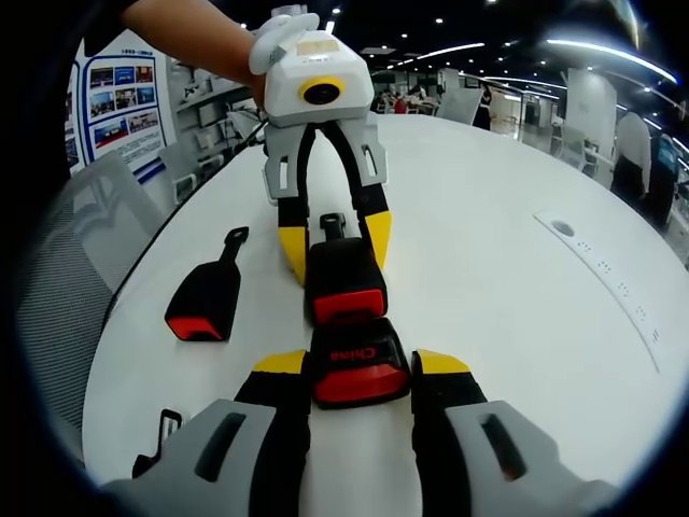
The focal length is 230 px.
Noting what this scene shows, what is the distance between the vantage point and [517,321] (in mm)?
134

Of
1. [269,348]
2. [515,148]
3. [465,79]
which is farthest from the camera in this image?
[465,79]

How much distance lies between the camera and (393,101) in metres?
4.468

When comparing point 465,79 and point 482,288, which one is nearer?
point 482,288

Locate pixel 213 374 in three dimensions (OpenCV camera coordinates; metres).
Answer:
(-0.096, 0.084, 0.122)

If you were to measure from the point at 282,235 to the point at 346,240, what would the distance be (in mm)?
51

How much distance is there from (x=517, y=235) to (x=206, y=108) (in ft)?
10.027

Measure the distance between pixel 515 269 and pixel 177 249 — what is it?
414mm

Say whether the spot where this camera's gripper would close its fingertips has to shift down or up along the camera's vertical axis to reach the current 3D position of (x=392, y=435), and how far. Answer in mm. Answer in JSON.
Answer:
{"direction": "down", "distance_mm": 35}

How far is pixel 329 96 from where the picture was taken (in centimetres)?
11.3

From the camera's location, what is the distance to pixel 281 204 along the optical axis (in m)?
0.166

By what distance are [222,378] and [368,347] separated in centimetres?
10.5

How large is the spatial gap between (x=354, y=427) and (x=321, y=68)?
0.200m

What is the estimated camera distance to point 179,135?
1.631 meters

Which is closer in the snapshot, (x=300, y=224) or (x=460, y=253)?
(x=300, y=224)

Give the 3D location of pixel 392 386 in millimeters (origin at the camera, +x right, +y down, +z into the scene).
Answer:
(20, 64, 96)

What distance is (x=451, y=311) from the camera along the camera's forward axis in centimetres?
15.3

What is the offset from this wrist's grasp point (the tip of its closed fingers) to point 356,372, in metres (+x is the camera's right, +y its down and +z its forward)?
(-0.001, -0.006, -0.028)

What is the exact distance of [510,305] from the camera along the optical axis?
0.481 ft

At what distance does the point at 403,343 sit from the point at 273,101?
0.575 feet

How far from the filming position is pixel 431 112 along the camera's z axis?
4.037m

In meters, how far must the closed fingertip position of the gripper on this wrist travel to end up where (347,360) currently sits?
0.025

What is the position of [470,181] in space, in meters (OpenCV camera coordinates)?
(0.211, -0.129, 0.346)

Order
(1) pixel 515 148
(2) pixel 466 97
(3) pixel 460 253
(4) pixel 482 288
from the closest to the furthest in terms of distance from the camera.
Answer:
1. (4) pixel 482 288
2. (3) pixel 460 253
3. (1) pixel 515 148
4. (2) pixel 466 97

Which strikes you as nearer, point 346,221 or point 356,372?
point 356,372

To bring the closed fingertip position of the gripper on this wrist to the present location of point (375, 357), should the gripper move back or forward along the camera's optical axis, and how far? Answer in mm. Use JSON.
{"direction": "back", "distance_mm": 22}

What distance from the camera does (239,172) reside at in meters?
0.520
